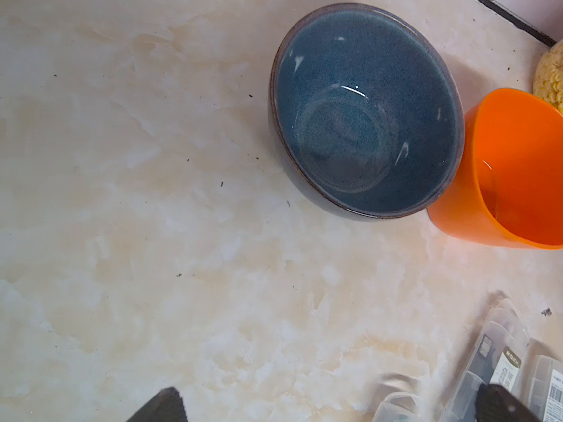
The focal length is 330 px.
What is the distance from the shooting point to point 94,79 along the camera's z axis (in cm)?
24.3

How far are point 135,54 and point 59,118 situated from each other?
0.06 metres

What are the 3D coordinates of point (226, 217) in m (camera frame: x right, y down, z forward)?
(-0.037, 0.004, 0.241)

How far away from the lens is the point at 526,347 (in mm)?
251

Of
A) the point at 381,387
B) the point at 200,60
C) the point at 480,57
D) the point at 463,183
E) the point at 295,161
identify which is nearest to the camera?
the point at 295,161

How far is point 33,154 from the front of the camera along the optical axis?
226 millimetres

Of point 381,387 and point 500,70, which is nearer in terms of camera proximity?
point 381,387

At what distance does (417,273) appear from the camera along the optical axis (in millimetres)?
262

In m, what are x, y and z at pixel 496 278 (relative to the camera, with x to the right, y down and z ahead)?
(0.200, 0.059, 0.278)

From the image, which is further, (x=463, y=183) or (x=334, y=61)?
(x=334, y=61)

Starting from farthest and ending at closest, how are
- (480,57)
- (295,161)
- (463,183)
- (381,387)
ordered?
(480,57), (381,387), (463,183), (295,161)

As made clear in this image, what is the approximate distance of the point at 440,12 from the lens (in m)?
0.33

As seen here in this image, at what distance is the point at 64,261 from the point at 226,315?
0.10 m

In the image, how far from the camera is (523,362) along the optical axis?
0.25 meters

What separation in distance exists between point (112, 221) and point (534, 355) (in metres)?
0.36

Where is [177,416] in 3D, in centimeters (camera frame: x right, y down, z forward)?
(-2.9, 5.5, 9.7)

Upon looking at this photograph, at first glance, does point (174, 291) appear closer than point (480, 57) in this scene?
Yes

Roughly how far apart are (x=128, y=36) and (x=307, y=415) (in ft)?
0.92

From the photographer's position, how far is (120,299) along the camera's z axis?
218 mm

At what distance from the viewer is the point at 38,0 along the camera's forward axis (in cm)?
24.7

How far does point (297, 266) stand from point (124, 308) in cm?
11.3

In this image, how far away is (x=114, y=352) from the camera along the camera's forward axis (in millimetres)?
212

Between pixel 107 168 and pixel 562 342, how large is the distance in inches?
16.16
